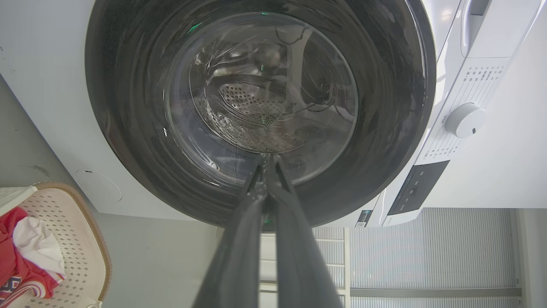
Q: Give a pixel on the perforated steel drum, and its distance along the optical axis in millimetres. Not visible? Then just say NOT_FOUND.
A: (252,102), 378 millimetres
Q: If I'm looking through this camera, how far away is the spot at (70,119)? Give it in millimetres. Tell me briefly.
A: Close to 385 millimetres.
